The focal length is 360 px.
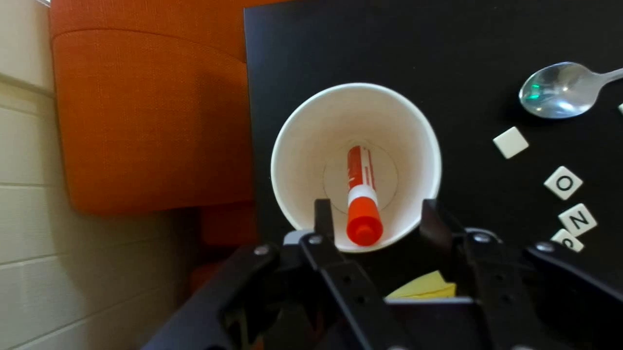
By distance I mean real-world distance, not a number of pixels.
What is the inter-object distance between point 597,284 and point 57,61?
0.494m

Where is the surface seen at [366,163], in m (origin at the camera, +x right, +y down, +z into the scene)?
(0.034, -0.009, 0.230)

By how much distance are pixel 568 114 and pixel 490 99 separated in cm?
5.4

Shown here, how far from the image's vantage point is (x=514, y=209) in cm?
27.7

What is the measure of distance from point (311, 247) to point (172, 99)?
36.1 cm

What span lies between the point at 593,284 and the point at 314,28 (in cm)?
28.0

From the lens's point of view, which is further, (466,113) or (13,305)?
(13,305)

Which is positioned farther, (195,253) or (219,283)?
(195,253)

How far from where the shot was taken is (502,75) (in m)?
0.285

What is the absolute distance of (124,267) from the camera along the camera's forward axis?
1.721 feet

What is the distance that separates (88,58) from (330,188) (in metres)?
0.317

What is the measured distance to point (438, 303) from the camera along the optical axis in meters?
0.096

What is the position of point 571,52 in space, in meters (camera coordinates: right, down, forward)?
(0.199, -0.097, 0.277)

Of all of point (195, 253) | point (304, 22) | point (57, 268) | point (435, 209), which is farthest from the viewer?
point (195, 253)

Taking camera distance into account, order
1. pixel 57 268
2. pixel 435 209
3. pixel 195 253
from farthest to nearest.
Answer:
pixel 195 253
pixel 57 268
pixel 435 209

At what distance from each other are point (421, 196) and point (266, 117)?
0.171 m

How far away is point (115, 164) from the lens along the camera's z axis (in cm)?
39.4

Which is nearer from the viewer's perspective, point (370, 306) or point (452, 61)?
point (370, 306)

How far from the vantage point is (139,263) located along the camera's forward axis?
55.7cm

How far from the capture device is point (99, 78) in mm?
390

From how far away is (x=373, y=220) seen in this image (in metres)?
0.175

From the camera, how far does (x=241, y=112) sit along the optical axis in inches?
19.34

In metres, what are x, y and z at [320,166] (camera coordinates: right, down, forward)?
(0.004, -0.008, 0.259)
